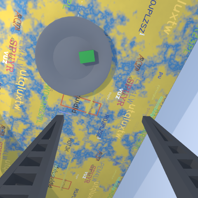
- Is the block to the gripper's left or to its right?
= left
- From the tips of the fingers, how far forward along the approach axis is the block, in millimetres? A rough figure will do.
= 277
